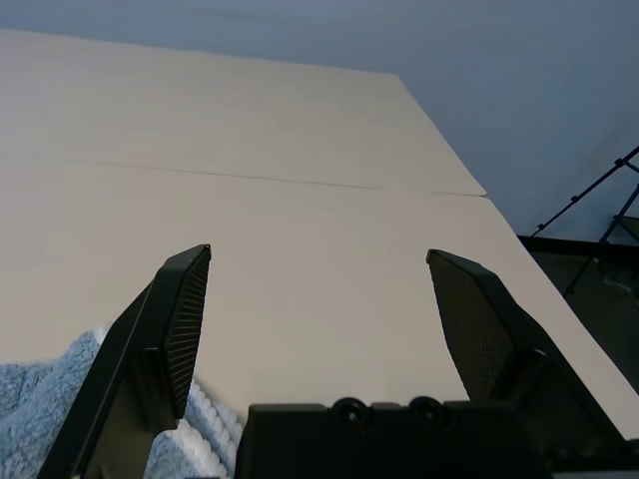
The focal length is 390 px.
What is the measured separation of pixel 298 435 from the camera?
0.203 feet

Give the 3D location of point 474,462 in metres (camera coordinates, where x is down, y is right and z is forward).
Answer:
(0.034, 0.024, 0.059)

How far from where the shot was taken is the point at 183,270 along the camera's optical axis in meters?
0.099

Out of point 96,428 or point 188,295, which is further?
point 188,295

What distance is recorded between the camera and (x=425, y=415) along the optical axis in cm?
6.7

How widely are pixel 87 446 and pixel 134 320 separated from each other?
0.029m

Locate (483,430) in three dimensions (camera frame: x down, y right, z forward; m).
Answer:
(0.031, 0.028, 0.063)

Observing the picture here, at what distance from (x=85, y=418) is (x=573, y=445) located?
8.8 centimetres

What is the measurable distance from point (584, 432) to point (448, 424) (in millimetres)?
29

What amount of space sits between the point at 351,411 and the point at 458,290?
58mm

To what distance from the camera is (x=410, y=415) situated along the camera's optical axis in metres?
0.065

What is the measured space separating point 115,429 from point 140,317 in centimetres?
2.4

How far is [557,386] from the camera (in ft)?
0.260

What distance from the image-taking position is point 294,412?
0.065 m

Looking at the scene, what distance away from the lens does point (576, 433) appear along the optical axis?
0.074m

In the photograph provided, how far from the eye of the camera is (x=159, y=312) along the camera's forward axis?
3.41 inches

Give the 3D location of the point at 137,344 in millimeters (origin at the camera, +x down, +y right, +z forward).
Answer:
(21, -36, 79)

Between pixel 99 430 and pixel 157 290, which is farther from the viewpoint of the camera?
pixel 157 290

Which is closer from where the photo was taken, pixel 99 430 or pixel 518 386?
pixel 99 430

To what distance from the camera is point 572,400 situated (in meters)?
0.075
